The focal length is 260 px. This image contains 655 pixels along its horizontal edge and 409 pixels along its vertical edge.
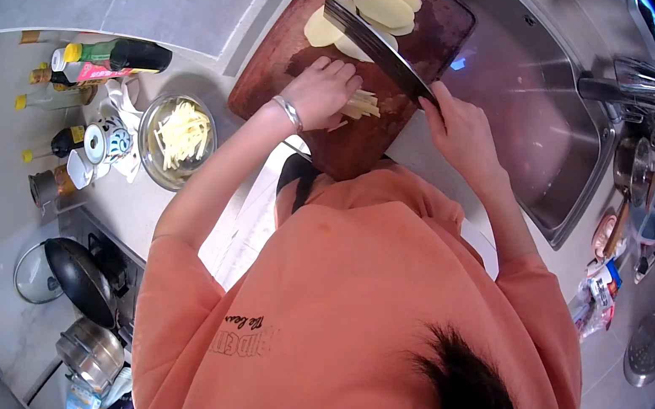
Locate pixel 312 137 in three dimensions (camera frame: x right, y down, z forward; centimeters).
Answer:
(-2.2, -10.6, 40.3)

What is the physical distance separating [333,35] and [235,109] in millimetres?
200

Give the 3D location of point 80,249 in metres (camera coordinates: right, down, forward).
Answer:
(-0.654, 0.115, 0.444)

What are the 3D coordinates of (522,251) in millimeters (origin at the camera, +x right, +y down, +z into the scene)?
(247, 56, 255)

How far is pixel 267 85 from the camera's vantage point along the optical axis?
0.377m

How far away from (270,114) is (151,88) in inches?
13.80

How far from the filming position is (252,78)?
0.371 m

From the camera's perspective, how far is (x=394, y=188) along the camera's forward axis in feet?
1.219

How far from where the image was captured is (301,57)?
1.171 ft

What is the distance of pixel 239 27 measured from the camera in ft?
1.053

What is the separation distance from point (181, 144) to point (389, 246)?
0.416m

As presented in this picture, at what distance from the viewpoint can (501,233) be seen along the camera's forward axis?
0.865ft

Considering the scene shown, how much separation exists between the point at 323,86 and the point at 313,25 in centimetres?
13.5

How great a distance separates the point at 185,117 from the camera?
40.8cm

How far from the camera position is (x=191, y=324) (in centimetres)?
20.2

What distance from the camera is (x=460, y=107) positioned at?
0.775 feet
